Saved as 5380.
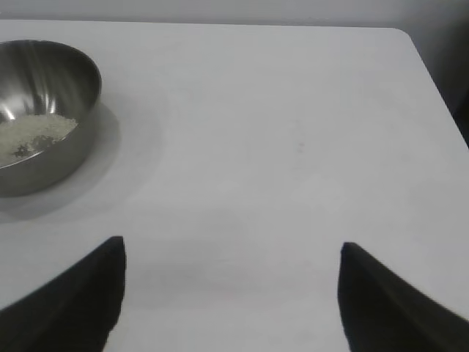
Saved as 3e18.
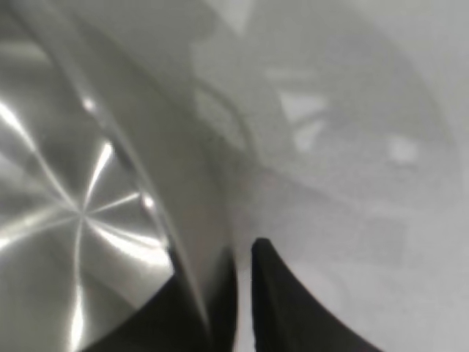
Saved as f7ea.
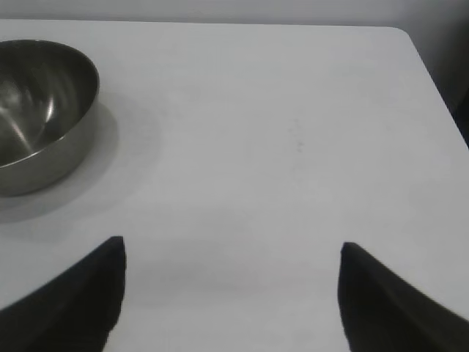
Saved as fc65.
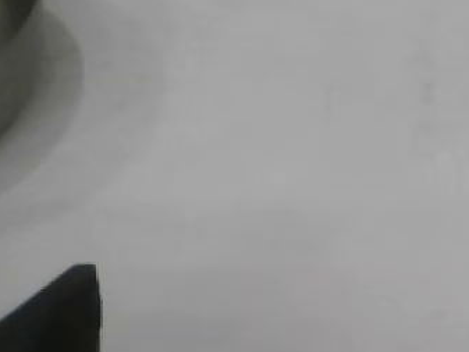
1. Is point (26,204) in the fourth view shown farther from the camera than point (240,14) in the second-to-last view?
No
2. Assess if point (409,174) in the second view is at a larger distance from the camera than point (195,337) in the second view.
Yes
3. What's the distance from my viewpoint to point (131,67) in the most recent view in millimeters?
About 507 millimeters
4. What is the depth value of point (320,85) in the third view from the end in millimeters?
About 192 millimeters
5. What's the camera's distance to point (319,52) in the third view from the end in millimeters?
About 190 millimeters
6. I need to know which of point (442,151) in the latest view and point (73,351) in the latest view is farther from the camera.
Point (442,151) in the latest view
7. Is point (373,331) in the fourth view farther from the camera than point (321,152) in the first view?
No
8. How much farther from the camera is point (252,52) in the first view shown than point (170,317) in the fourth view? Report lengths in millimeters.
250 millimeters
